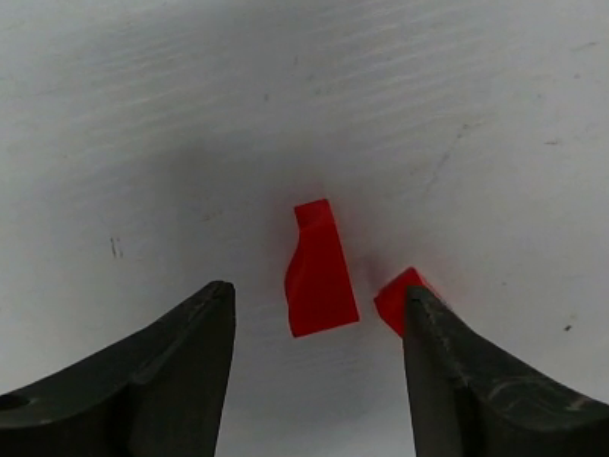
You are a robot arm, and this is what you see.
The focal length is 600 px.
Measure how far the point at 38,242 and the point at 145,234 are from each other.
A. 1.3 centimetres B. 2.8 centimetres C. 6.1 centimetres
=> B. 2.8 centimetres
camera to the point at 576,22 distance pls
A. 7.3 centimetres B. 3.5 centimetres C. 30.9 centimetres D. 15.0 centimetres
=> D. 15.0 centimetres
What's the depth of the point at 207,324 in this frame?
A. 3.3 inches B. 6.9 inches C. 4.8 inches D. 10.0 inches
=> C. 4.8 inches
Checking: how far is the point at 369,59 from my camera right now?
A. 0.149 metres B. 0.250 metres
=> A. 0.149 metres
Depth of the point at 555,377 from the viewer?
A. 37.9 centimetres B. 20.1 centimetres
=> B. 20.1 centimetres
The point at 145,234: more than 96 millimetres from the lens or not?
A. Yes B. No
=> A. Yes
